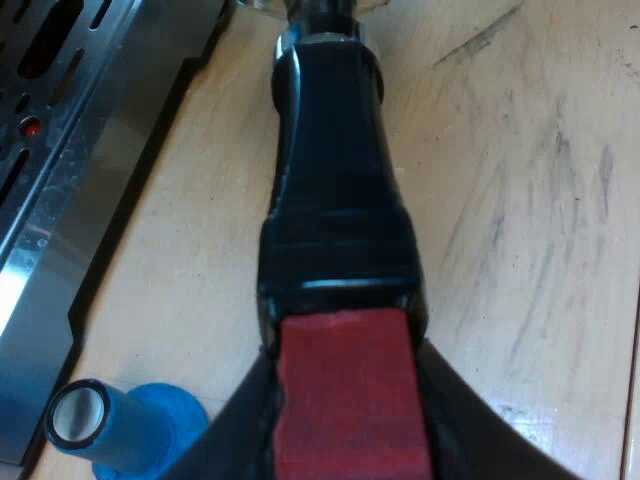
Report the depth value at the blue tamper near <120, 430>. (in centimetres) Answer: 20.8
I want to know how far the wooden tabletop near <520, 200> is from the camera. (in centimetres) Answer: 29.2
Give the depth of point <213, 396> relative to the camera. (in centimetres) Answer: 27.1
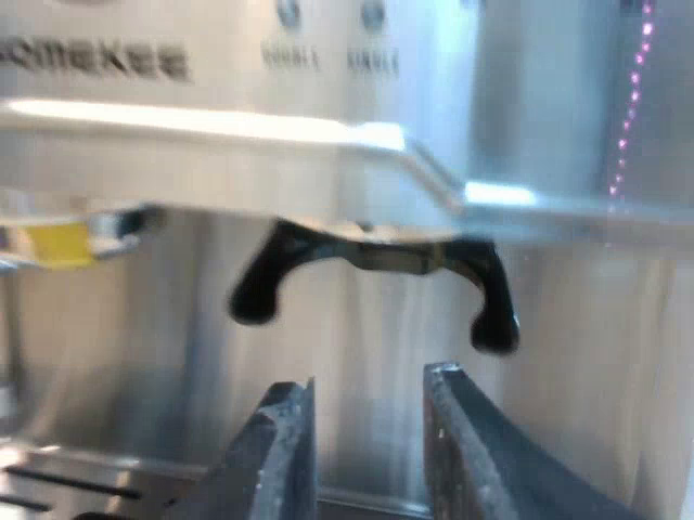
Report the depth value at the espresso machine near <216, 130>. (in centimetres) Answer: 11.7
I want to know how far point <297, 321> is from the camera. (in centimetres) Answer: 26.2
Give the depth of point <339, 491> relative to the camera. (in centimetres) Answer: 29.1
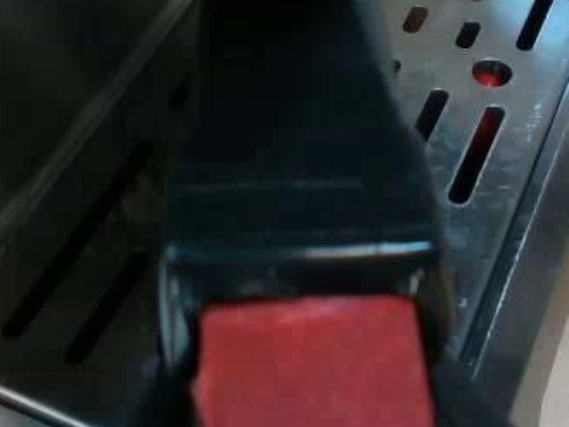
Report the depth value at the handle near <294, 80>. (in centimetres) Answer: 11.0
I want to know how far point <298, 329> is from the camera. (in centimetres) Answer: 9.0
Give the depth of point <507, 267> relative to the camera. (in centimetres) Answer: 24.8
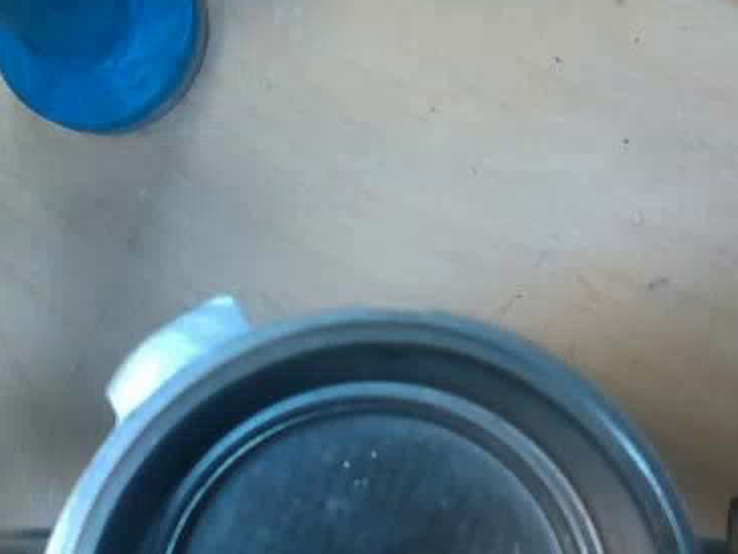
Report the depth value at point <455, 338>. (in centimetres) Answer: 11.2
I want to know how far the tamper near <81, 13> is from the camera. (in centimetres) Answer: 26.4
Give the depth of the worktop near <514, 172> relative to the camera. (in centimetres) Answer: 27.6
